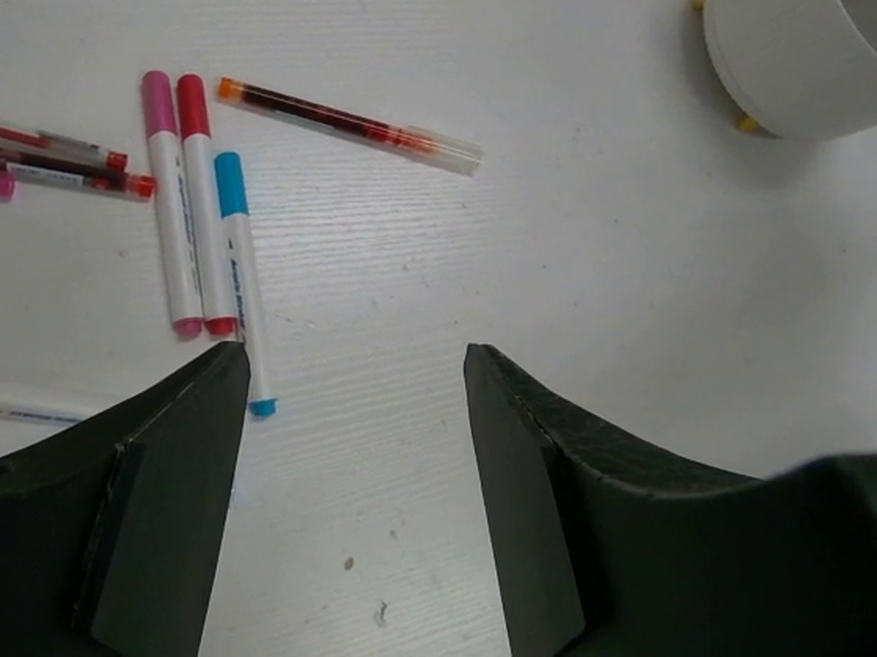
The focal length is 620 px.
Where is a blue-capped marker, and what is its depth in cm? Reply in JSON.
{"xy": [225, 162], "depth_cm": 28.5}
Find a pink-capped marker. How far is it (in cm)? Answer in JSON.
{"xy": [159, 107], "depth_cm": 27.8}
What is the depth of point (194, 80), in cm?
28.6
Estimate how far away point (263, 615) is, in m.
0.26
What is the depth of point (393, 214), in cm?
31.8
